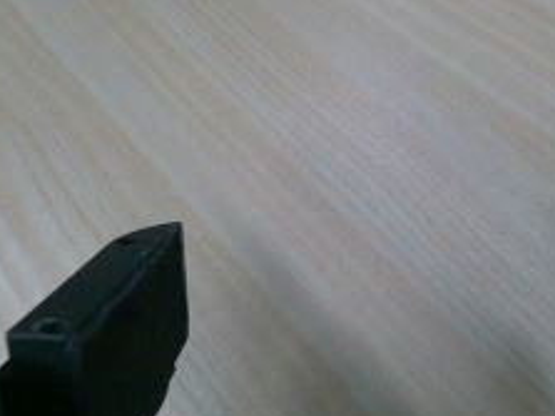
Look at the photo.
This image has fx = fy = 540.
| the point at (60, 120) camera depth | 17.0 cm |
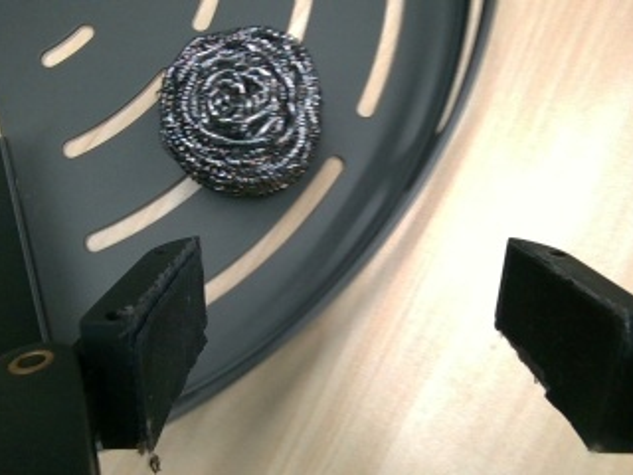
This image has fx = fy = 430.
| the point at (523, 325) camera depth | 9.2 cm |
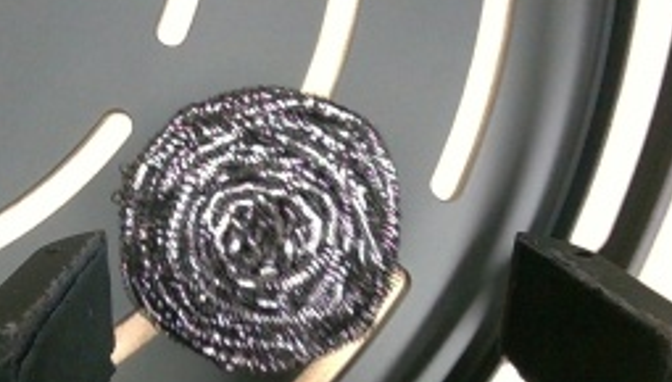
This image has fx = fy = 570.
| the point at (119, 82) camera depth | 14.3 cm |
